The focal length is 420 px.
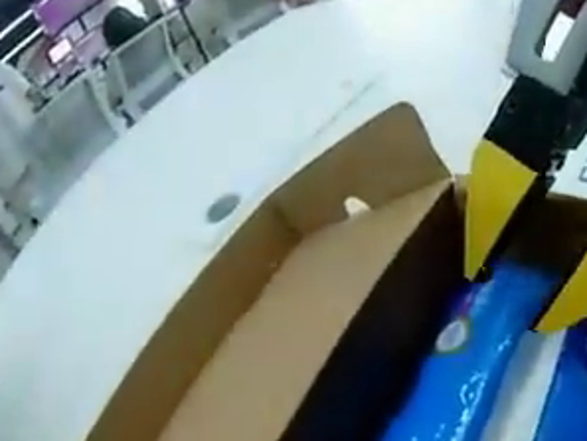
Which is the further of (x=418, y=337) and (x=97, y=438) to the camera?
(x=97, y=438)

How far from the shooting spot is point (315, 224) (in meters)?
0.27

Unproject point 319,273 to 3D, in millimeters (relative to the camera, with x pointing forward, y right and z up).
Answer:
(203, 12, -26)

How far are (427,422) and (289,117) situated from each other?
1.371 ft

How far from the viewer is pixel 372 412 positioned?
0.445 ft

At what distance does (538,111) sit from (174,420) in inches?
9.89

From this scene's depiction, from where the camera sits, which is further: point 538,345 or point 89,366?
point 89,366

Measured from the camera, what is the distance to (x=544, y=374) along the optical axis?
0.369 feet

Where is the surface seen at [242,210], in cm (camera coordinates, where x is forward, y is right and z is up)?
(38.8, -4.8, 1.0)

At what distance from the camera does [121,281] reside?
41.6cm

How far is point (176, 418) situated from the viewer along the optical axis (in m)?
0.24

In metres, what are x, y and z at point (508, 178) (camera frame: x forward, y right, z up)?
(0.105, 0.059, 0.013)

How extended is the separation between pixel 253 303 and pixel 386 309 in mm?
151

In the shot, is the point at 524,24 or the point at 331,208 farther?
the point at 331,208

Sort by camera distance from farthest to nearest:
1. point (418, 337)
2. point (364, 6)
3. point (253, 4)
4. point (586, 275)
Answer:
point (253, 4)
point (364, 6)
point (418, 337)
point (586, 275)

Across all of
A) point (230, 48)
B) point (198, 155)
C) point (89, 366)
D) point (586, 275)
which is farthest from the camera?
point (230, 48)

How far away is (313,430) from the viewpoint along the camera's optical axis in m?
0.12

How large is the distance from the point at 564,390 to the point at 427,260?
0.07 metres

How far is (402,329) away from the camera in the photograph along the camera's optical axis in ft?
0.47

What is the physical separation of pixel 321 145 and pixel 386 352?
11.62 inches

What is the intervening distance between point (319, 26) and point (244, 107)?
31.9 cm

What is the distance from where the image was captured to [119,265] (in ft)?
1.45

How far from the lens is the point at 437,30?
53.5cm
